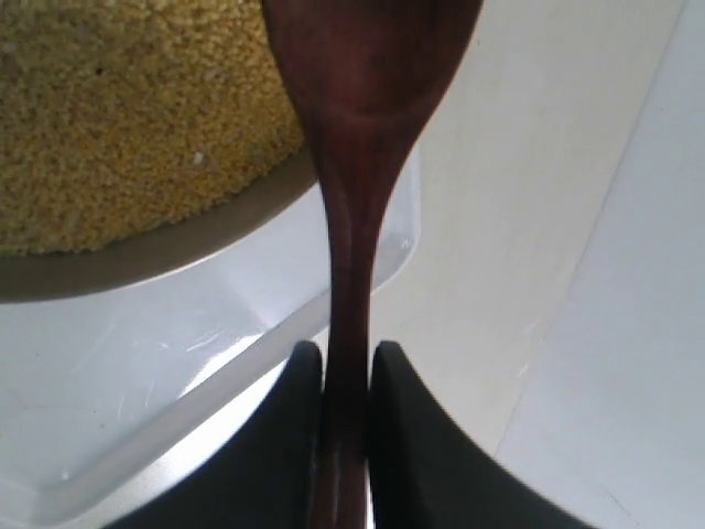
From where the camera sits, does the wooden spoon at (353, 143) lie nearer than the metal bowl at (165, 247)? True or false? True
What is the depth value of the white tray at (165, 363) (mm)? Around 266 mm
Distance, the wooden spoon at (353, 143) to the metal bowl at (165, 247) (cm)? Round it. Around 6 cm
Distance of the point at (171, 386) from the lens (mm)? Around 279 mm
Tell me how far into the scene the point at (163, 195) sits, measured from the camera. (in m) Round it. Around 0.14 m
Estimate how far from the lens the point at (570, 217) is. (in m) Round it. Around 0.54 m
